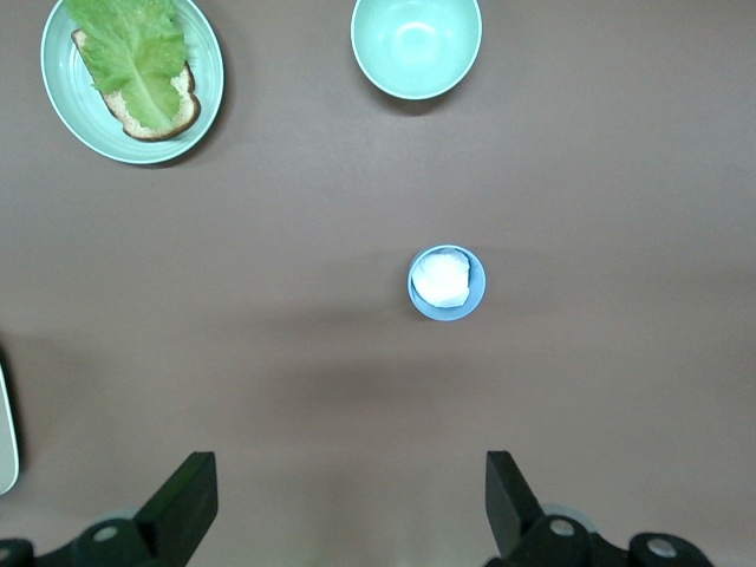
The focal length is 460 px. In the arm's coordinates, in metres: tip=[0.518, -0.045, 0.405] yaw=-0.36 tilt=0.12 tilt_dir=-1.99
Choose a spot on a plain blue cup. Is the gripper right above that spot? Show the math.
Plain blue cup: at (442, 313)
Spot straight below the gripper: (375, 269)
Offset right in the image ≈ 0.076 m
Offset up in the image ≈ -0.043 m
Image right, in the arm's axes = (cos(yaw), sin(yaw)) = (cos(-0.36), sin(-0.36)) = (0.936, -0.352)
Image up, in the arm's axes = (-sin(yaw), cos(yaw)) = (0.352, 0.936)
Move = offset right × image right + offset up × image up = 0.076 × (0.936, -0.352) + (-0.043) × (0.352, 0.936) = (0.056, -0.067) m
Goal = tip + move = (0.518, -0.045) + (0.056, -0.067) = (0.574, -0.112) m
Distance to move = √(0.056² + (-0.067)²) = 0.087 m
Lined up (within 0.02 m)? 0.087 ≥ 0.02, so no
